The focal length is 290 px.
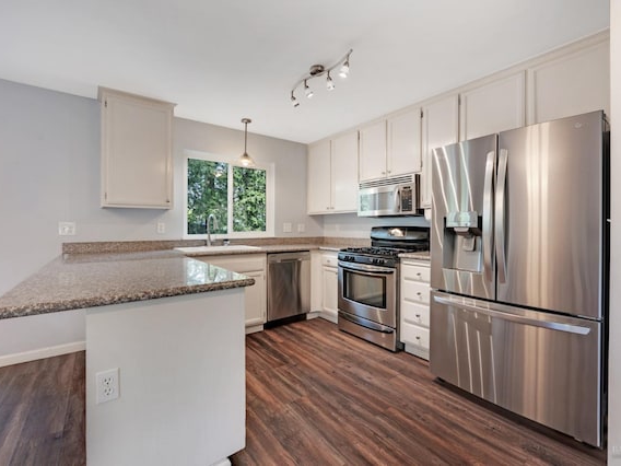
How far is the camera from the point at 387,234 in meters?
3.42

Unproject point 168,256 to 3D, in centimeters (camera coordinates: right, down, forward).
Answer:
(-118, 20, 238)

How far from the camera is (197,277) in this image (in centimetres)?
144

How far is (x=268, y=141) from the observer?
4.01 metres

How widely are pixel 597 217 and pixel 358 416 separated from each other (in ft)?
5.67

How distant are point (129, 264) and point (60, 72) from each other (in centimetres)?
176

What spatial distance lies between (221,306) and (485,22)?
223 cm

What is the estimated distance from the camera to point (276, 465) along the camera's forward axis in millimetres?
1447

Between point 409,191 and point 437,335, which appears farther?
point 409,191

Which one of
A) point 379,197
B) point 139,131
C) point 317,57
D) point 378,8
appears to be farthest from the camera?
point 379,197

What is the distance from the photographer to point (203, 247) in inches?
128

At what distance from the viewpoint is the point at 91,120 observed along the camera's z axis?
277cm

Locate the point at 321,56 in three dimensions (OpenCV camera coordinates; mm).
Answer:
(79, -1281, 2130)

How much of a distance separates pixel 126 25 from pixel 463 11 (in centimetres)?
201

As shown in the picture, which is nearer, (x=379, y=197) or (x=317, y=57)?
(x=317, y=57)

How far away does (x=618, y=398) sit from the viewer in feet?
4.11

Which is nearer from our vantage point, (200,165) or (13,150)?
(13,150)

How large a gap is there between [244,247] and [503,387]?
2570 mm

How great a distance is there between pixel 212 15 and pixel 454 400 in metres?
2.91

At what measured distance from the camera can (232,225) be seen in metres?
3.76

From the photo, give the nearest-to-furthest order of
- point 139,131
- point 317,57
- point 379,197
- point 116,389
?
point 116,389, point 317,57, point 139,131, point 379,197

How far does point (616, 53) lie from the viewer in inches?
49.1

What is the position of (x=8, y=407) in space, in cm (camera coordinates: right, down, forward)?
(-199, 115, 185)
